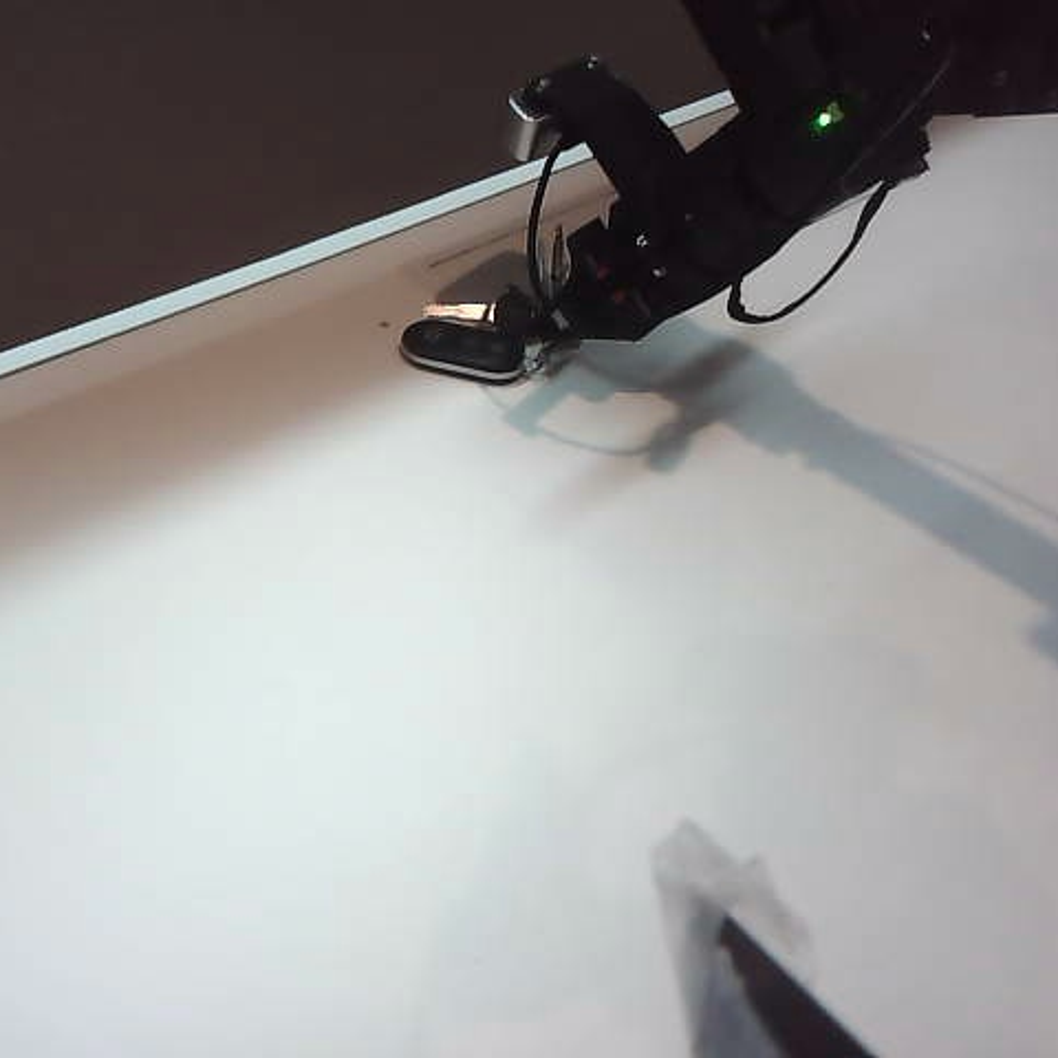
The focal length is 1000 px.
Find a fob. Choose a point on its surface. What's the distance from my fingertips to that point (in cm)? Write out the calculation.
Where the fingertips would meet: at (288, 932), depth ≈ 9.5 cm
Fob: at (452, 347), depth ≈ 54.4 cm
Ahead = object depth - fingertip depth = 54.4 - 9.5 = 44.9 cm
Right of the fingertips ≈ 4.5 cm
Down from the fingertips ≈ -13.8 cm
Total distance = √(ahead² + right² + down²) = √(44.9² + 4.5² + (-13.8)²) = 47.2 cm
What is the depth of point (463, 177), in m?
0.643
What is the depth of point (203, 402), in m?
0.524
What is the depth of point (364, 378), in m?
0.542
